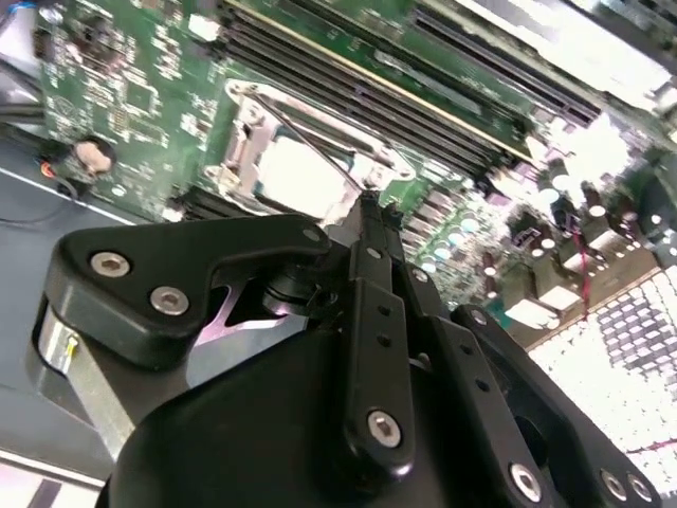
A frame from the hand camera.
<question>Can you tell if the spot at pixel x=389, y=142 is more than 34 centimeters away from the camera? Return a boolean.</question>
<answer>False</answer>
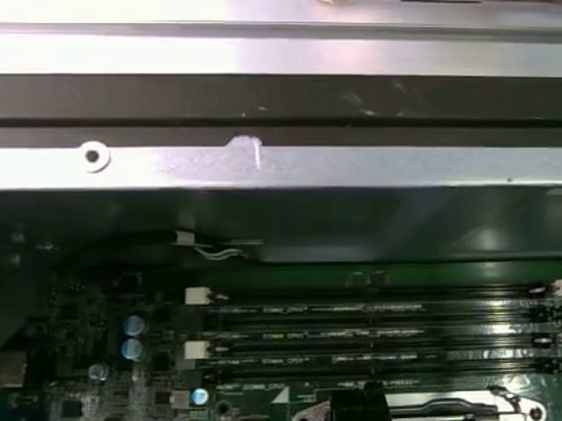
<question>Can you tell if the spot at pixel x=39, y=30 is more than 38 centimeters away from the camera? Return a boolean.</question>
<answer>False</answer>
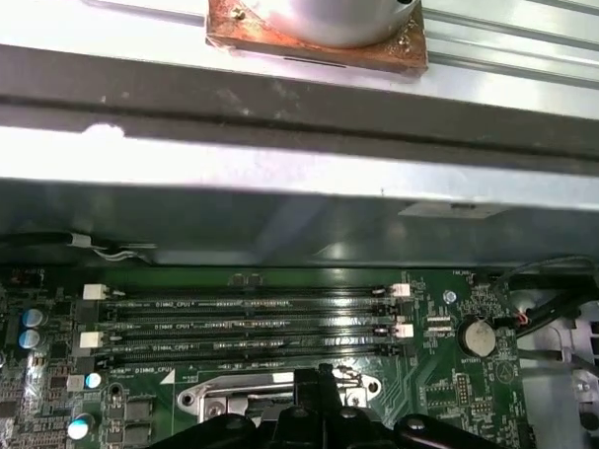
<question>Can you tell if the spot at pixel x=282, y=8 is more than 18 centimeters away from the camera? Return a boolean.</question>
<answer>True</answer>
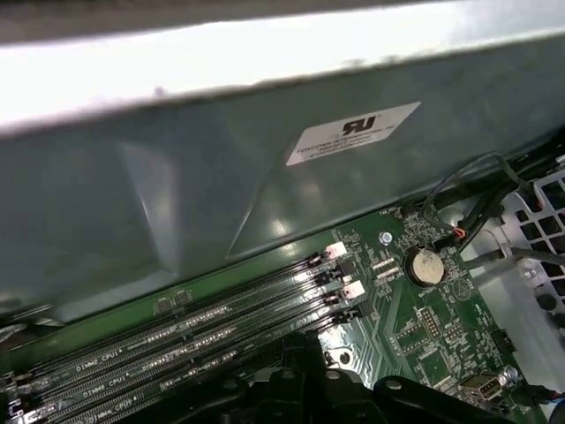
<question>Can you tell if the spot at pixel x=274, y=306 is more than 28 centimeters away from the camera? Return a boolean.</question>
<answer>False</answer>
